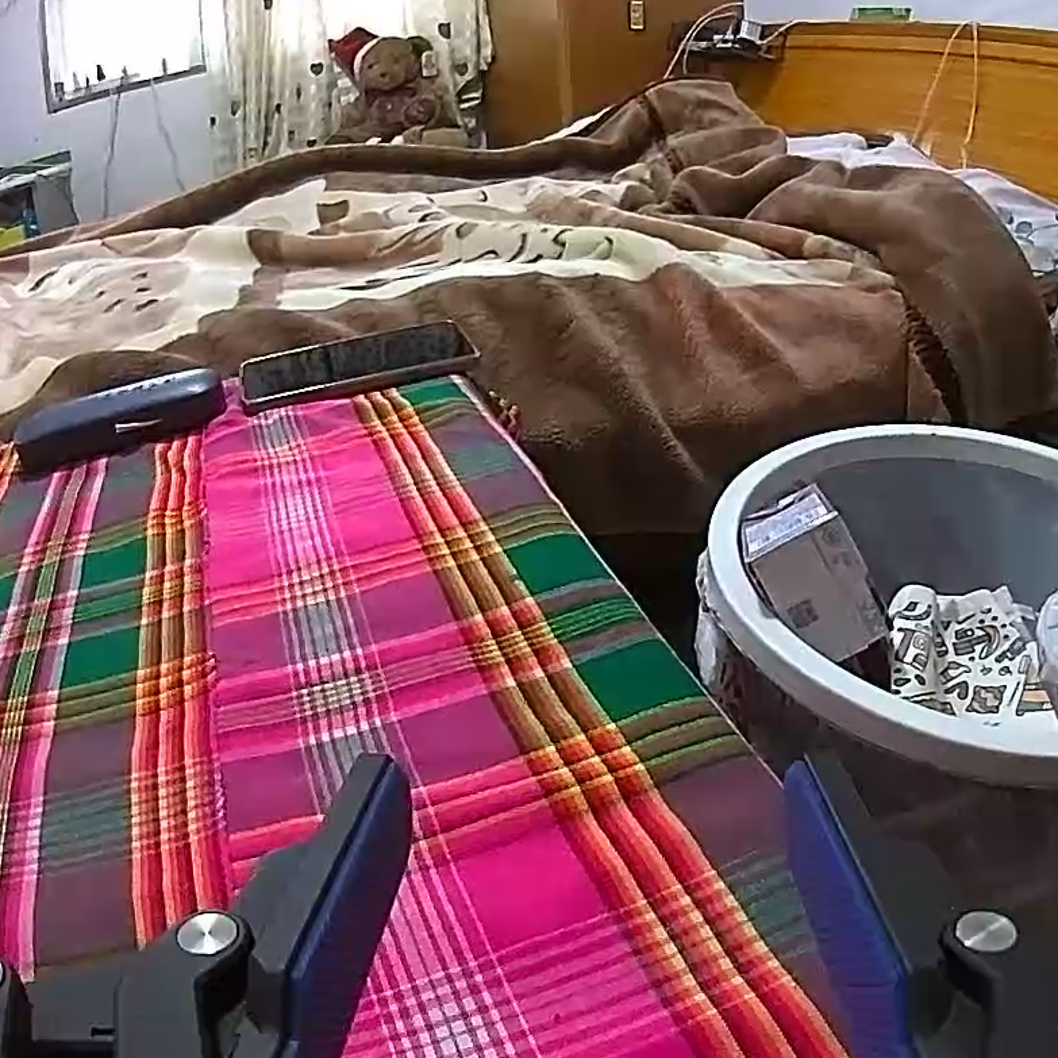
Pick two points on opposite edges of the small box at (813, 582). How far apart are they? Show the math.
Actual span ≈ 3.7 cm
Edges: (768, 607), (860, 557)
Apparent span = √((860 - 768)² + (607 - 557)²) = 105 px
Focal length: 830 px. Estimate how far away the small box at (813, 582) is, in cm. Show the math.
Depth = focal length × actual span / apparent span = 830 × 3.7 / 105 = 29.2 cm
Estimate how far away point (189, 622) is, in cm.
30.5
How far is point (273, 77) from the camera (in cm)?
217.7
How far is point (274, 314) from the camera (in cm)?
69.9
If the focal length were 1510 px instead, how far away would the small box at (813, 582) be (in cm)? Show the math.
Depth = focal length × actual span / apparent span = 1510 × 3.7 / 105 = 53.2 cm
